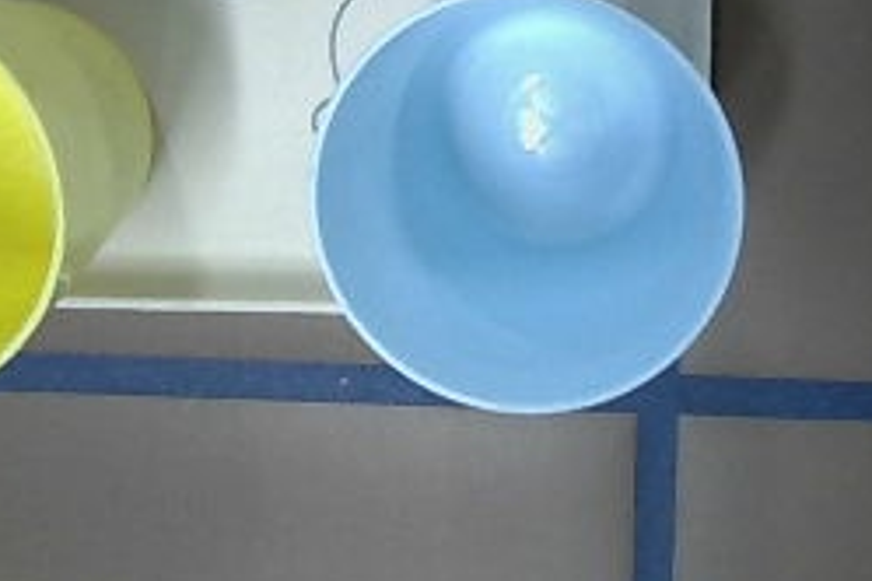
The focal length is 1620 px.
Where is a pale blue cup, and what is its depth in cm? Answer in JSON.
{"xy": [523, 194], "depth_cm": 37.0}
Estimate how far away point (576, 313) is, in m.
0.332
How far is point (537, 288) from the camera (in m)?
0.344
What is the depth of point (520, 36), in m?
0.359
